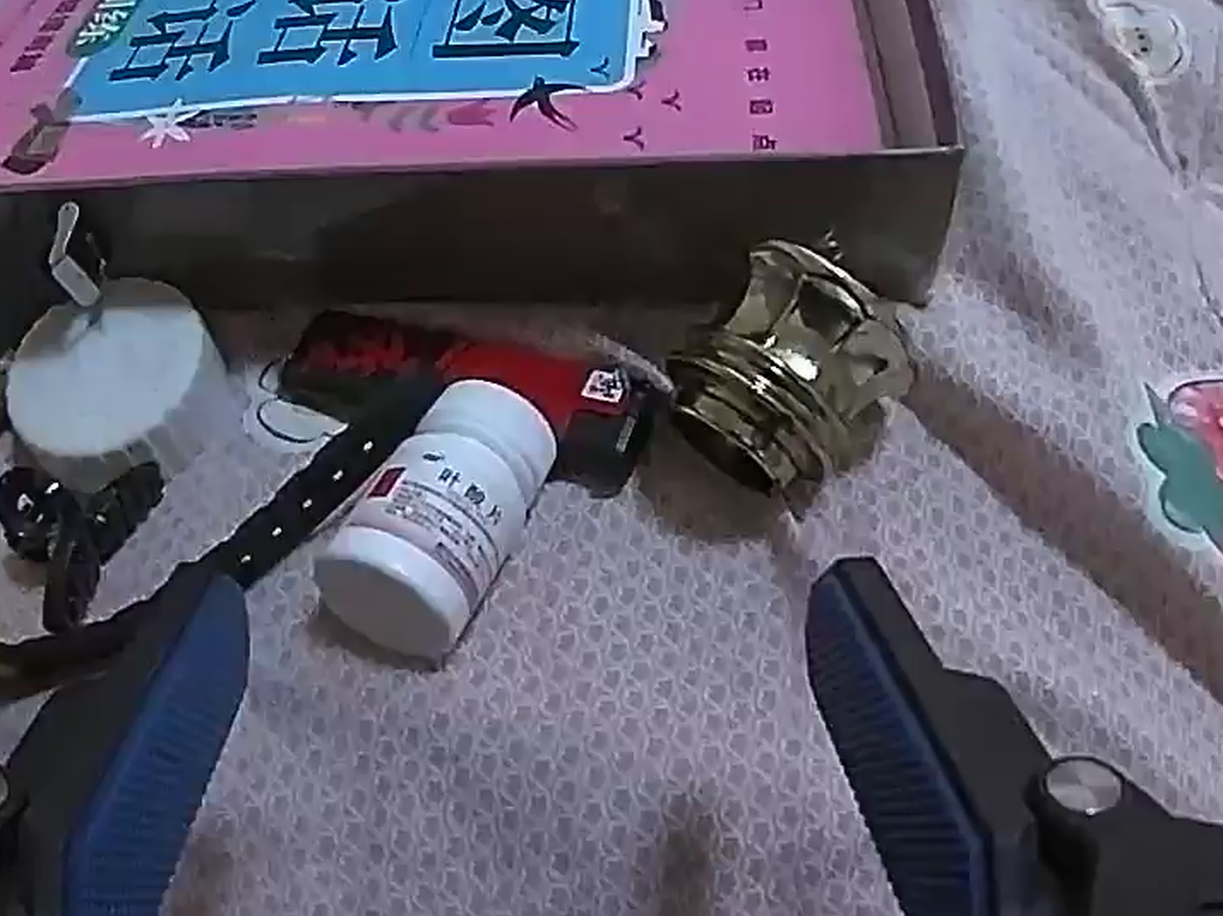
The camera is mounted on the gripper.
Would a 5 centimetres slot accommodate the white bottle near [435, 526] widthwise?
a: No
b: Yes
b
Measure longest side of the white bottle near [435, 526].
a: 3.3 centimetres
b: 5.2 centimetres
b
